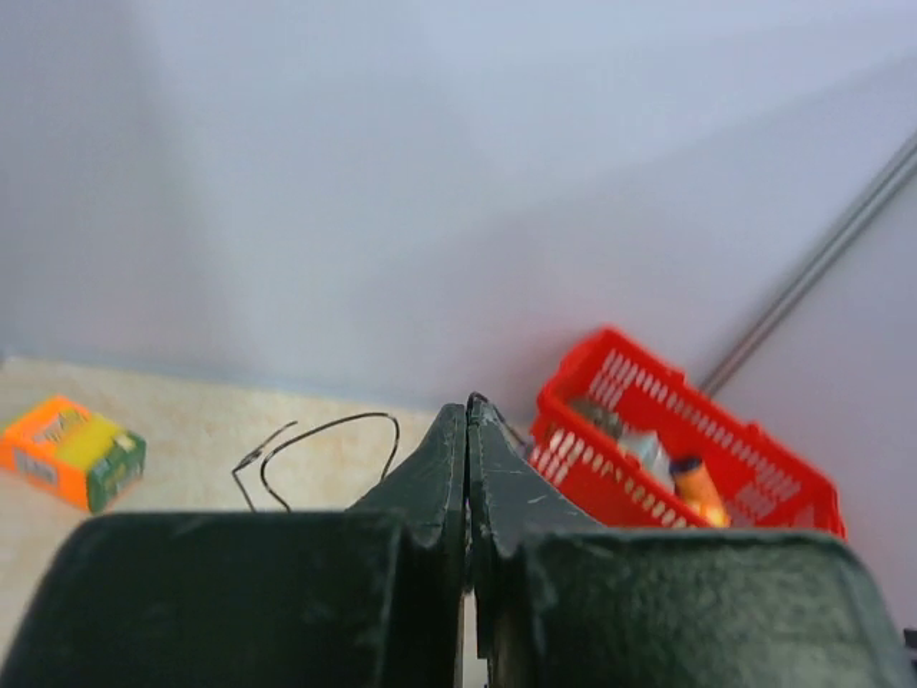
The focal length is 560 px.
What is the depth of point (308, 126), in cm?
65.4
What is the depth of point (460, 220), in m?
0.780
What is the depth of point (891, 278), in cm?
87.1
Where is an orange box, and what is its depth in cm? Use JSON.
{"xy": [65, 447], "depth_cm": 60.3}
